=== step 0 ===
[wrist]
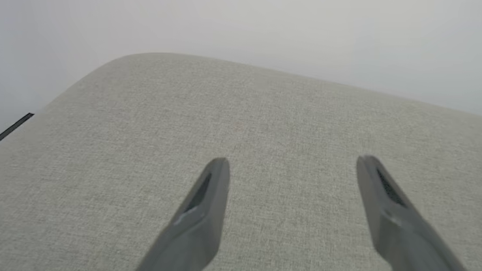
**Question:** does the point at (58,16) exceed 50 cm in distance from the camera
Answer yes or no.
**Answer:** Yes

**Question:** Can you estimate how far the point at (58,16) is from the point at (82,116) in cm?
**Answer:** 39.7 cm

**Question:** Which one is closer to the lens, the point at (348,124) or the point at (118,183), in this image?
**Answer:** The point at (118,183)

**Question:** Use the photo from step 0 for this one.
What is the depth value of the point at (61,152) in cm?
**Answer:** 30.0 cm

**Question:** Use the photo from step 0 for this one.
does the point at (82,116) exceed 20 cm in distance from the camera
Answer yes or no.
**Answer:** Yes

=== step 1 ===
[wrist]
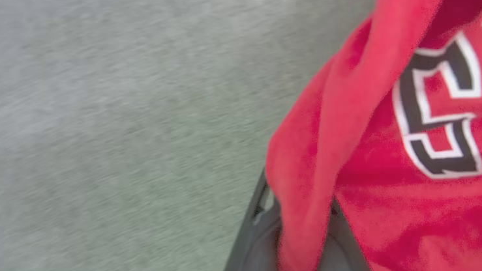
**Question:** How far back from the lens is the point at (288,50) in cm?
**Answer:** 16.7 cm

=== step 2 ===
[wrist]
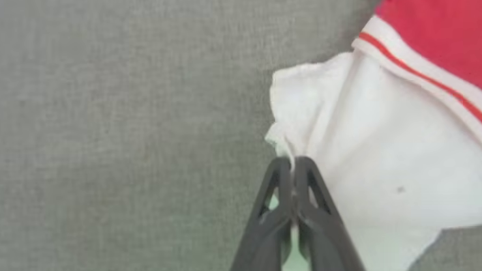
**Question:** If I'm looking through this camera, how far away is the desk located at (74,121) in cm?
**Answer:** 22.0 cm

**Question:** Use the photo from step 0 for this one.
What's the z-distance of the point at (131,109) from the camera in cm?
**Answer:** 34.9 cm

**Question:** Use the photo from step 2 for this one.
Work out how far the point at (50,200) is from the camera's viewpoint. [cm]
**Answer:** 21.1 cm

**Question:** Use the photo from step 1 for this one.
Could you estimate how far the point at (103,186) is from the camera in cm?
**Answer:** 18.4 cm

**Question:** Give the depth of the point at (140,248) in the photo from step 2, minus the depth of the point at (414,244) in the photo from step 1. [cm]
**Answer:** 5.6 cm

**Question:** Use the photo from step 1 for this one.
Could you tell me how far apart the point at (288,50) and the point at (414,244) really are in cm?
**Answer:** 11.3 cm

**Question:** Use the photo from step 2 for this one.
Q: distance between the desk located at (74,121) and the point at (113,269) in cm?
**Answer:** 9.5 cm

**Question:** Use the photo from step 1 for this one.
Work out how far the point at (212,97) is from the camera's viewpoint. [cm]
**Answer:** 17.4 cm

